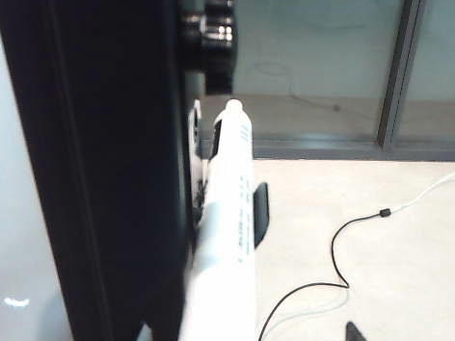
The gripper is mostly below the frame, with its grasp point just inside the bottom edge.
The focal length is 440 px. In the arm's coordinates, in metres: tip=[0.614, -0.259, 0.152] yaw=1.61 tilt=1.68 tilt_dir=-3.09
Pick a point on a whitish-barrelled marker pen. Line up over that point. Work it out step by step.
Whitish-barrelled marker pen: at (225, 248)
Going straight down, the gripper lands at: (249, 329)
Offset right in the image ≈ -0.008 m
Offset up in the image ≈ 0.018 m
Image right, in the arm's axes = (cos(yaw), sin(yaw)) = (cos(1.61), sin(1.61)) = (-0.039, 0.999)
Image up, in the arm's axes = (-sin(yaw), cos(yaw)) = (-0.999, -0.039)
Move = offset right × image right + offset up × image up = -0.008 × (-0.039, 0.999) + 0.018 × (-0.999, -0.039) = (-0.018, -0.009) m
Target = tip + move = (0.614, -0.259) + (-0.018, -0.009) = (0.596, -0.268) m
Length of the move = √((-0.018)² + (-0.009)²) = 0.02012 m
Lined up already (within 0.02 m)? 0.02012 ≥ 0.02, so no
